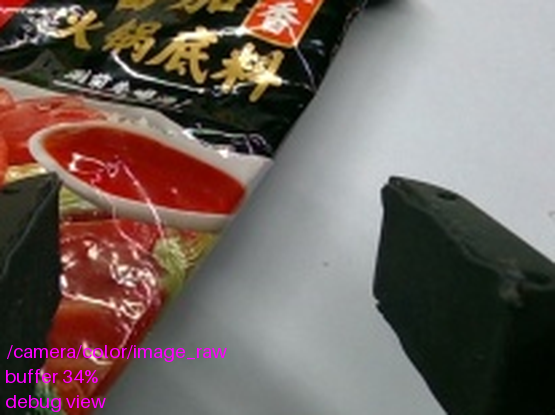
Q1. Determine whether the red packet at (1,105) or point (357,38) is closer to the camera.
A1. The red packet at (1,105)

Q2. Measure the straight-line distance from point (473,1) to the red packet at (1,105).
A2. About 17 cm

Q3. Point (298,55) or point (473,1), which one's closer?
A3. Point (298,55)

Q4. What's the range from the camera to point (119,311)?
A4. About 11 cm

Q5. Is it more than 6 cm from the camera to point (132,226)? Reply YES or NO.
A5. YES

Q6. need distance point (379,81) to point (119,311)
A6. About 12 cm

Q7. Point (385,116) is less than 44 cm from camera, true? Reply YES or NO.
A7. YES

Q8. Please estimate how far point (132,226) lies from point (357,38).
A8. About 12 cm

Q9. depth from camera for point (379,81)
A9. About 20 cm

